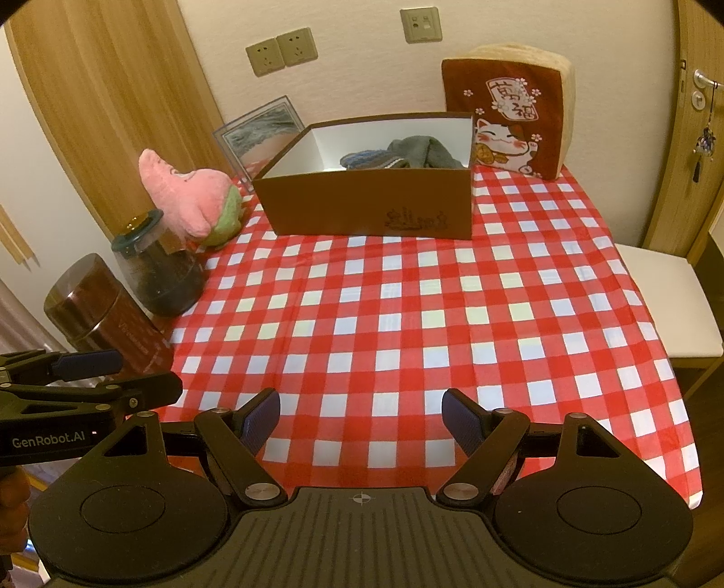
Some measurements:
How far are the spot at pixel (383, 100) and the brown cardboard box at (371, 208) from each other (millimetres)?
443

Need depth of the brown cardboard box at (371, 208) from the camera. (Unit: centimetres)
48.6

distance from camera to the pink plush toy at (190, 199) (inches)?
20.5

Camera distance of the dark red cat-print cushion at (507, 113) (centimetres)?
49.0

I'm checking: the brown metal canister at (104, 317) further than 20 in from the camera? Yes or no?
no

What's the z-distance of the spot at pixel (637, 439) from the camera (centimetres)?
23.6

